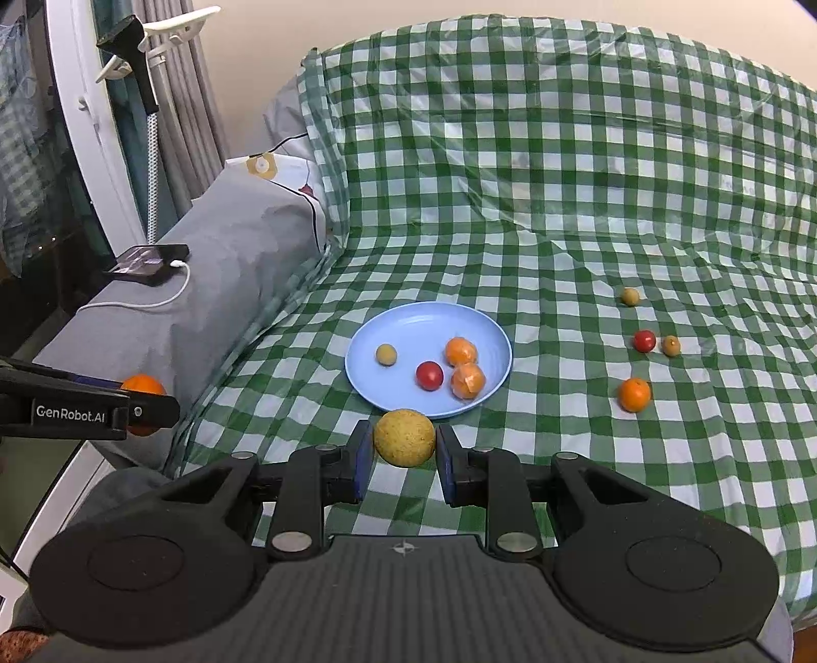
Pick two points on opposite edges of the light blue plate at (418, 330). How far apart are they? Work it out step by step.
Actual size ≈ 19.7 cm
Opposite edges: (349, 345), (508, 372)
Apparent size = √((508 - 349)² + (372 - 345)²) = 161 px
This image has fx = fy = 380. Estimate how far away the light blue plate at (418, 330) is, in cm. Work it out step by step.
Depth = focal length × actual size / apparent size = 380 × 19.7 / 161 = 46.5 cm
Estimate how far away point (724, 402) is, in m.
0.34
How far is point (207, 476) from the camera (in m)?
0.08
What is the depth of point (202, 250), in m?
0.46
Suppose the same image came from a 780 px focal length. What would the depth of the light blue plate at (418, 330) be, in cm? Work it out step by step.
Depth = focal length × actual size / apparent size = 780 × 19.7 / 161 = 95.4 cm
